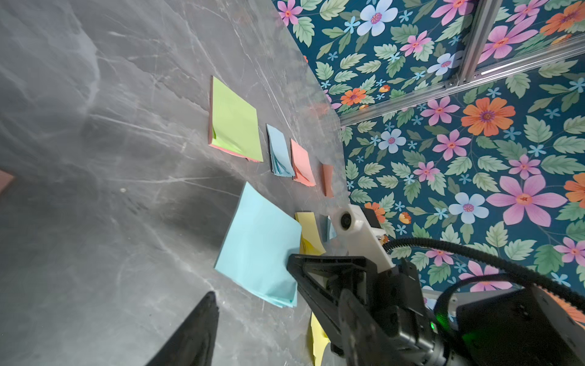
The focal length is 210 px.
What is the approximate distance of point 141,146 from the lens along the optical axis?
14.8 cm

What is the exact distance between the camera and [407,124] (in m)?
0.77

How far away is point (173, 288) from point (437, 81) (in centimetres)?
89.8

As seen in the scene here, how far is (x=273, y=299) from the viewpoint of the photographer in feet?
0.52

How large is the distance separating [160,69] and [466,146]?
32.91 inches

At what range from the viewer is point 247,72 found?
0.29 meters

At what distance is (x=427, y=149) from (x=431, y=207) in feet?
0.61

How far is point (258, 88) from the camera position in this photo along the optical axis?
31.0cm

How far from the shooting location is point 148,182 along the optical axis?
0.487ft

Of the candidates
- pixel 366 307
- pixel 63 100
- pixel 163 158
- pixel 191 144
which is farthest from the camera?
pixel 191 144

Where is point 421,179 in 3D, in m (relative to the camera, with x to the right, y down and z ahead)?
(0.438, -0.011, 0.725)

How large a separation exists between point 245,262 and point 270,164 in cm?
18.1

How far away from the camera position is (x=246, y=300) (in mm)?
218

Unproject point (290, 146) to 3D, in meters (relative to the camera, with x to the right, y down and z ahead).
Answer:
(-0.006, -0.062, 0.382)

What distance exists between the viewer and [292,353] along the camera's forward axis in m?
0.28

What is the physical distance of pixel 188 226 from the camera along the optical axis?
17.1cm

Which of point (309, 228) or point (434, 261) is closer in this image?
point (309, 228)

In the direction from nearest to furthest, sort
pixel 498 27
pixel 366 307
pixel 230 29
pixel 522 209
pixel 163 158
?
pixel 366 307 → pixel 163 158 → pixel 230 29 → pixel 498 27 → pixel 522 209

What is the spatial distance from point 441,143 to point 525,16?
12.53 inches

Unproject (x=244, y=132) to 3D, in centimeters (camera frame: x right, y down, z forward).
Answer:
(-5.9, -5.8, 24.9)

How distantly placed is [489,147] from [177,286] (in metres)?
0.86

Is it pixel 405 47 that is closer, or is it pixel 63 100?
pixel 63 100

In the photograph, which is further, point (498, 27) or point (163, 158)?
point (498, 27)
